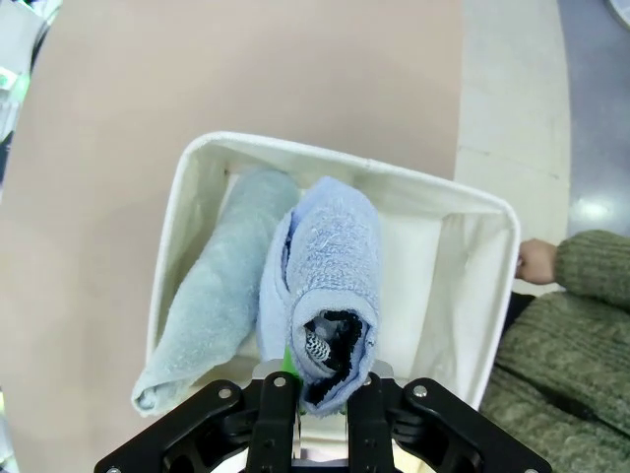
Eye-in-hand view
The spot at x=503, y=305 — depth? Its depth is about 27.5 centimeters.
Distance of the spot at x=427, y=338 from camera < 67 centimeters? Yep.
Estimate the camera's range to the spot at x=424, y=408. About 9.0 centimeters.
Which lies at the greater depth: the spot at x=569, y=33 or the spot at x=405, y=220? That's the spot at x=569, y=33.
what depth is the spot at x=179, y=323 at About 21.8 centimeters from the camera.
